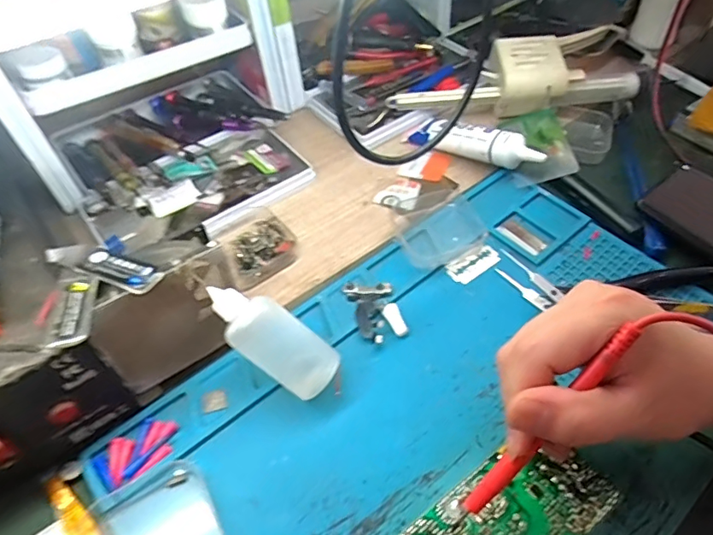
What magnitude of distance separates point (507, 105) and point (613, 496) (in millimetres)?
356

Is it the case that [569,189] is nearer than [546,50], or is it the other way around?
[569,189]

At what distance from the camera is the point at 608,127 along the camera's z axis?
0.467m

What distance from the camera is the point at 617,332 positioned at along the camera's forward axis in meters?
0.203

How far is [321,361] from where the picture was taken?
309mm

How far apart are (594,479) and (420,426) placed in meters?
0.099

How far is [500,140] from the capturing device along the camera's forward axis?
42.2 cm

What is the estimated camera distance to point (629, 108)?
1.515ft

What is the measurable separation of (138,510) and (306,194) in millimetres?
260

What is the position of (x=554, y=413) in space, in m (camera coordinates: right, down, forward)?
(0.080, 0.058, 0.200)

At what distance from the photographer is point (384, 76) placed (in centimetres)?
54.0

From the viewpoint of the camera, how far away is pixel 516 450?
0.713 feet

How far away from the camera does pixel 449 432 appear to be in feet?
0.988

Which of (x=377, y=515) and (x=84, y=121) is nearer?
(x=377, y=515)

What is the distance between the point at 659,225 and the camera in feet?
1.208

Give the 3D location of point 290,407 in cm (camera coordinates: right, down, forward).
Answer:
(-4.0, 8.5, 31.6)

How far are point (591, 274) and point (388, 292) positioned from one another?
15.2 cm

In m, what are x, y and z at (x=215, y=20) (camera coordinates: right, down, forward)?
(-0.114, -0.202, 0.426)

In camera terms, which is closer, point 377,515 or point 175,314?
point 377,515

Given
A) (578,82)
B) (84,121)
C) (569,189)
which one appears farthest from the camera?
(84,121)

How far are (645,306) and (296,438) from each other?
0.665 ft

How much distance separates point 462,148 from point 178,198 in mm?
246

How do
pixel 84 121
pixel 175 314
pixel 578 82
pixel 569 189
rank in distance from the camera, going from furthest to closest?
pixel 84 121 → pixel 578 82 → pixel 569 189 → pixel 175 314
